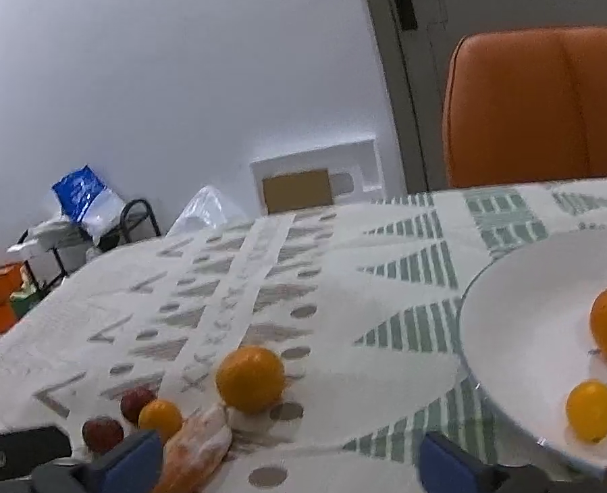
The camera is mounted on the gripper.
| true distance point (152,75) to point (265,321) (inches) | 64 |
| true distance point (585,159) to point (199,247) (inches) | 22 |
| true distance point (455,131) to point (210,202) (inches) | 47 |
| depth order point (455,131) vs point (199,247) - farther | point (455,131) |
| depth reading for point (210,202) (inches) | 67 |
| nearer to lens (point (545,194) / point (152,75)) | point (545,194) |
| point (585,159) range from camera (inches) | 26 |
